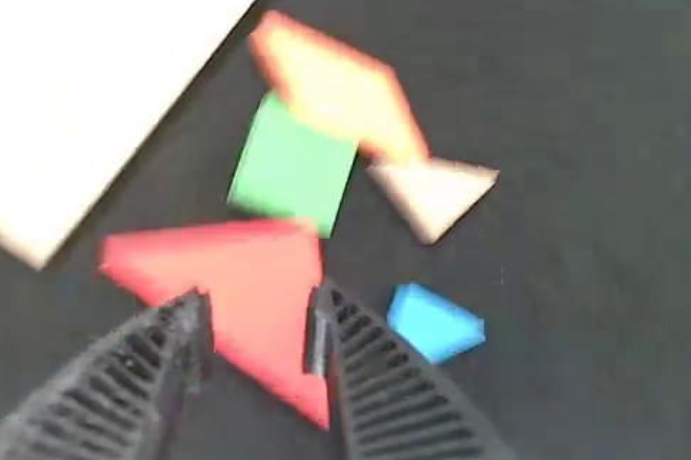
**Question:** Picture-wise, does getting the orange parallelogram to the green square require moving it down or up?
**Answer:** down

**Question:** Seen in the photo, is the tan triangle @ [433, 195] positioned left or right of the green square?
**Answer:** right

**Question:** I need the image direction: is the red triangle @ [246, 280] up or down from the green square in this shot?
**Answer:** down

